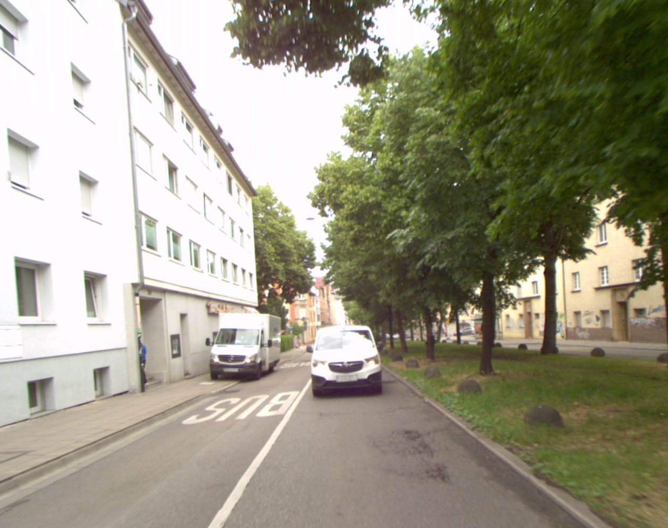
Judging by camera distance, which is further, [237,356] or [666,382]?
[237,356]

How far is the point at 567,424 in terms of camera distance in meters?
6.90

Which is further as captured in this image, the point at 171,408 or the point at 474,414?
the point at 171,408

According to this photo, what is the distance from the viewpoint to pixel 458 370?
15.5 metres

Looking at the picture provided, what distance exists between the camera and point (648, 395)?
831 centimetres

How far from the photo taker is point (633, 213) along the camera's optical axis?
4078 millimetres

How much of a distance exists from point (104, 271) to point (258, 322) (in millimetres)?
7493

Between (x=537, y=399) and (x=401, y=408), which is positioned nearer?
(x=537, y=399)

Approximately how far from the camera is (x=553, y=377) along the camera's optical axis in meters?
11.3

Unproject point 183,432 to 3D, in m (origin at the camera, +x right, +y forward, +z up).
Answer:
(-3.01, 9.30, -3.34)

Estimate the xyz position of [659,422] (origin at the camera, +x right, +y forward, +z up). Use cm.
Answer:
(432, 616, -209)

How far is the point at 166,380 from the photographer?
17255mm

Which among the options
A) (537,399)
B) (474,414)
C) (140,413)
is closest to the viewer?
(474,414)

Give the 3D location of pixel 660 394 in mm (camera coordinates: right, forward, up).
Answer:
(5888, 8445, -2343)

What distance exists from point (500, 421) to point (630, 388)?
3.72m

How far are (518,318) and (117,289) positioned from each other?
44.5 meters

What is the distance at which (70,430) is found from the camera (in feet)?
30.6

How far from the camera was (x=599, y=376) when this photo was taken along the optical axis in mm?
12128

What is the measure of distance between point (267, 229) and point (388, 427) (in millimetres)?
33328

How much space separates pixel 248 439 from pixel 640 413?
618 cm

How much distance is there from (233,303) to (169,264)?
428 inches

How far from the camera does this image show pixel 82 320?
499 inches

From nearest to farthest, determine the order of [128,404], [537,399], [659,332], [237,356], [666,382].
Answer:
[537,399], [666,382], [128,404], [237,356], [659,332]
